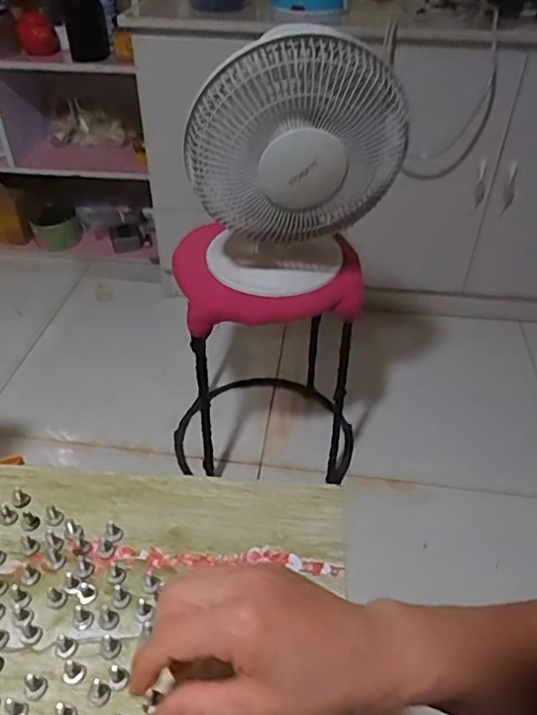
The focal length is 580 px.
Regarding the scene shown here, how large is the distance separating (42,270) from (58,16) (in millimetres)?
650

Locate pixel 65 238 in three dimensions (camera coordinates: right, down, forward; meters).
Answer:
(-0.567, -0.334, 1.613)

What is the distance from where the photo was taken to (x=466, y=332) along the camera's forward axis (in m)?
1.461

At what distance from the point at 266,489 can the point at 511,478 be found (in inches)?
33.73

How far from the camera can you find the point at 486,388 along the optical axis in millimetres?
1311

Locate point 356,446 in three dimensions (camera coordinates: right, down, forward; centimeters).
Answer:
(17.5, 17.7, 115.3)

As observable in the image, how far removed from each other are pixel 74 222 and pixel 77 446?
0.758 meters

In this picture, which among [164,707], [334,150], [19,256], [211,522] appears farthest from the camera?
[19,256]

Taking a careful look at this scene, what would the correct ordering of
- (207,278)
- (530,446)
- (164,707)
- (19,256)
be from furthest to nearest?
(19,256)
(530,446)
(207,278)
(164,707)

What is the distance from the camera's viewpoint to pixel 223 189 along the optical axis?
0.687 metres

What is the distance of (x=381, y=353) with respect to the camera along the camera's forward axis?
1513 millimetres

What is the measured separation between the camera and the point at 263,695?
0.261m

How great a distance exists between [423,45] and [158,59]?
0.566 metres

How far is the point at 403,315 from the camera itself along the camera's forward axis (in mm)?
1508

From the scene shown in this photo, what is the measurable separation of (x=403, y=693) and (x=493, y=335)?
131.9 centimetres

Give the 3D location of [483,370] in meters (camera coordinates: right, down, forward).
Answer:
(0.502, 0.031, 1.348)

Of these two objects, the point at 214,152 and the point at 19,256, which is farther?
the point at 19,256

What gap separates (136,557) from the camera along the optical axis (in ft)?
1.258

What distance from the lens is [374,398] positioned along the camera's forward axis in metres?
1.538

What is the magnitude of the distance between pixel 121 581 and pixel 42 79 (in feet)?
4.899

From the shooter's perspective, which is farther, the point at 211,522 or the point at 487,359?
the point at 487,359

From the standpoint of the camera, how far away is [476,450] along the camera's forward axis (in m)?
1.197

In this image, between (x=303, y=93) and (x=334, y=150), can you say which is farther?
(x=334, y=150)
